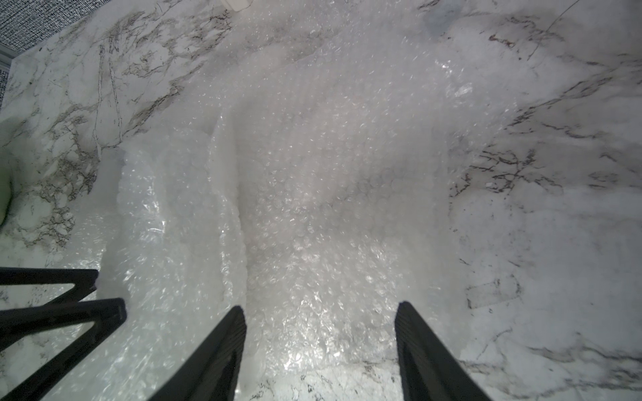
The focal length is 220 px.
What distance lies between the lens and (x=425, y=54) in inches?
8.04

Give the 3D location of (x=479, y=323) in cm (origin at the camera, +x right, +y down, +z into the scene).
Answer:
(11.7, 8.4, 15.7)

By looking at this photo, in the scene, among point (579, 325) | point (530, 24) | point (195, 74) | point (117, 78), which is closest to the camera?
point (579, 325)

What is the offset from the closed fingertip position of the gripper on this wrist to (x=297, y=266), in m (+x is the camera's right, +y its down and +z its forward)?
(-0.014, 0.011, 0.112)

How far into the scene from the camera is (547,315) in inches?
5.77

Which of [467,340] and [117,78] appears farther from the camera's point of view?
[117,78]

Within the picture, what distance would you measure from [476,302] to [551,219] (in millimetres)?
74

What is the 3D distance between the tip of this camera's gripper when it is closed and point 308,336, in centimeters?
11.7

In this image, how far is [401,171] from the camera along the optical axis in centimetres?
19.2

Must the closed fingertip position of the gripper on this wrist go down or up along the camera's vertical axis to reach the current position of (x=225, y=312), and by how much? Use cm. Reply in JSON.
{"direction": "down", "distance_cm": 2.0}

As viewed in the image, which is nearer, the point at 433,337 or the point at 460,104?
the point at 433,337

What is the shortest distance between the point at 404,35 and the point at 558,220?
188 millimetres

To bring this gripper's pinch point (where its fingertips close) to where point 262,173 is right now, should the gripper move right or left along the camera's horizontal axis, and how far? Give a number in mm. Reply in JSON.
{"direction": "left", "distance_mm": 53}

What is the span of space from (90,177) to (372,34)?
1.442 feet

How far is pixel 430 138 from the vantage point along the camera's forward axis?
189 mm

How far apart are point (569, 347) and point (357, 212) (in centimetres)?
15.4

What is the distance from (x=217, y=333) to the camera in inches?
3.10

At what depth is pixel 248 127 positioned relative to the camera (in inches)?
10.15

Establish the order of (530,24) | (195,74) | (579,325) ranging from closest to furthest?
(579,325) → (530,24) → (195,74)

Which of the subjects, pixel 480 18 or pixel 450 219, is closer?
pixel 450 219

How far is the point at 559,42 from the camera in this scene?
0.563 feet

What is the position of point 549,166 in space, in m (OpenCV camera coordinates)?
(0.169, -0.019, 0.160)

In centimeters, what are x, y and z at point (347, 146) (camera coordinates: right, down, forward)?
(3.3, -4.3, 21.3)

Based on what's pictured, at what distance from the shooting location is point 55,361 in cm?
11.4

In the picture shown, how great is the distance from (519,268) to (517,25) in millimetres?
181

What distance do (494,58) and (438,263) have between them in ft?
0.54

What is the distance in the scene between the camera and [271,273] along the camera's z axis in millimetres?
215
